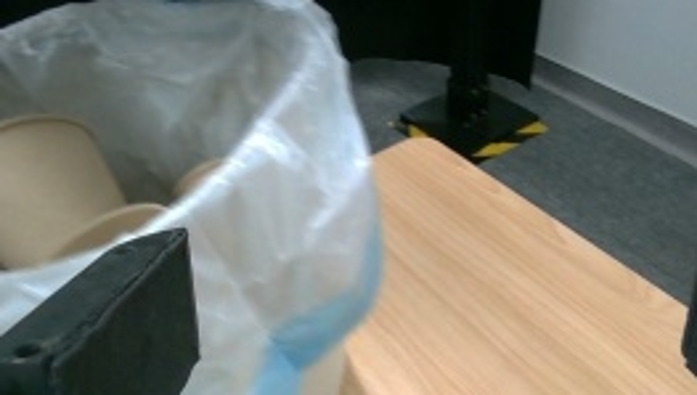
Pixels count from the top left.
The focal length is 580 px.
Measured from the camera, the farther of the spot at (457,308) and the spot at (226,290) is the spot at (457,308).
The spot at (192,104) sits 33.3cm from the camera.
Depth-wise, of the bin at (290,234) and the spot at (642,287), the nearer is the bin at (290,234).
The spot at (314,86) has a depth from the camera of 24.5cm.
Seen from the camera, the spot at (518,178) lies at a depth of 147.9cm.
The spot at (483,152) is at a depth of 158.8cm.
